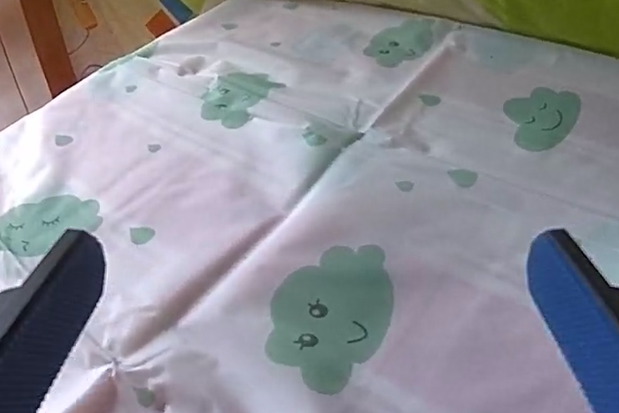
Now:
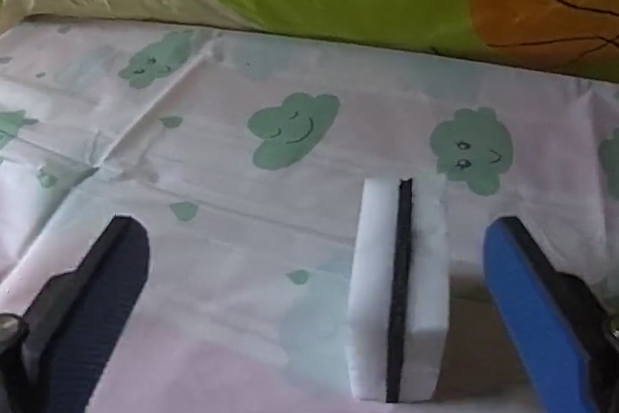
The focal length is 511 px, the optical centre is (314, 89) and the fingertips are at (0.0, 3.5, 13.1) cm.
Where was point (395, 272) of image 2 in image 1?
out of view
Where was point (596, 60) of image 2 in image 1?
out of view
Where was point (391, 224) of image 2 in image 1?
out of view
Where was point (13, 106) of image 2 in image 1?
[252, 69]
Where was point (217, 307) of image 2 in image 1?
[503, 266]
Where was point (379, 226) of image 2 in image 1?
out of view
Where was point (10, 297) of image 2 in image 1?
[284, 247]
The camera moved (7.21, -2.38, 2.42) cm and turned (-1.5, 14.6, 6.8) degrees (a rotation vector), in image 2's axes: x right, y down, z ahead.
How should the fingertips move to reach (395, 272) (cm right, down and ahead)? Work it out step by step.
In image 1: out of view, so can't triangulate
Estimated depth ≈ 13.4 cm
Right of the camera ≈ 2.2 cm
Down from the camera ≈ 5.1 cm
Offset = (right, down, depth) - fingertips = (2.2, 5.1, 13.4) - (0.0, 3.5, 13.1) = (2.2, 1.6, 0.3) cm
Between the fingers? maybe
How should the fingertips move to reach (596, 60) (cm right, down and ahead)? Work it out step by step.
In image 1: out of view, so can't triangulate
Estimated depth ≈ 27.8 cm
Right of the camera ≈ 17.2 cm
Down from the camera ≈ -1.8 cm
Offset = (right, down, depth) - fingertips = (17.2, -1.8, 27.8) - (0.0, 3.5, 13.1) = (17.2, -5.3, 14.7) cm
Between the fingers? no
